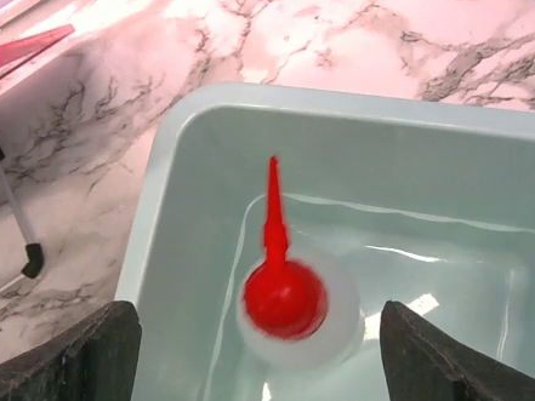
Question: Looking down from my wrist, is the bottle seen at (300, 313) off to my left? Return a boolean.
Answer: false

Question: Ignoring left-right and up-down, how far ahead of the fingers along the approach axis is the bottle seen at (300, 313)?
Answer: 1.1 inches from the fingertips.

